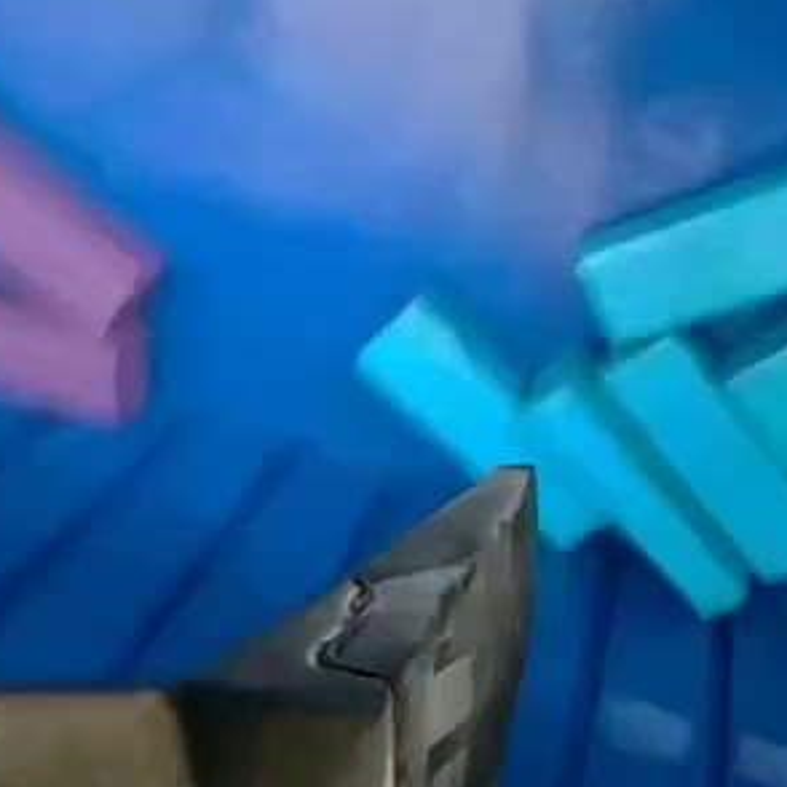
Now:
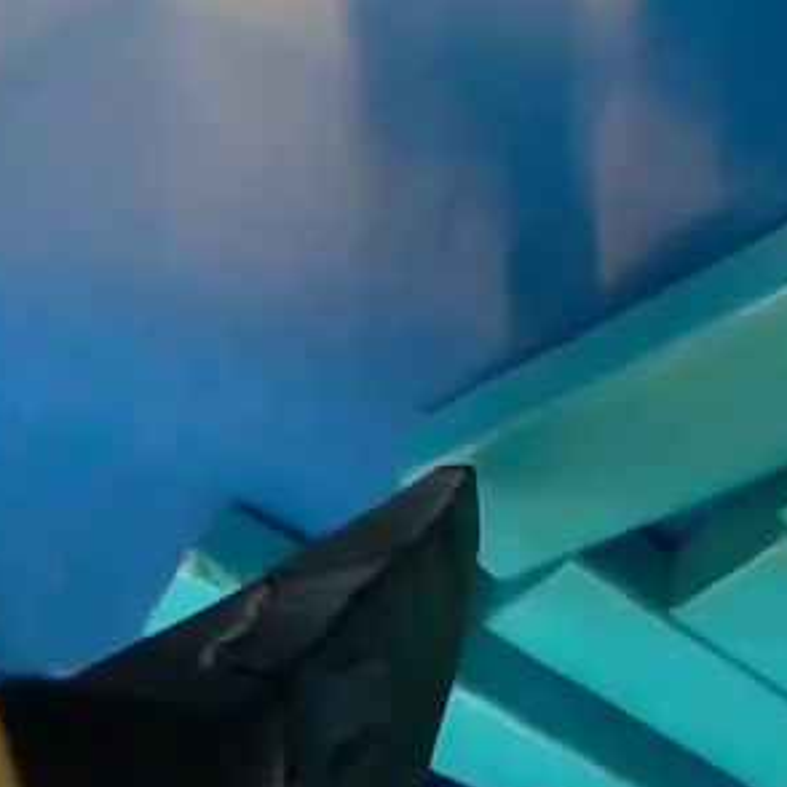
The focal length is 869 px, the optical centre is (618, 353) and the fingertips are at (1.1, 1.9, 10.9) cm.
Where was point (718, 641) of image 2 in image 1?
[749, 410]
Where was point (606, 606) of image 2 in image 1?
[681, 376]
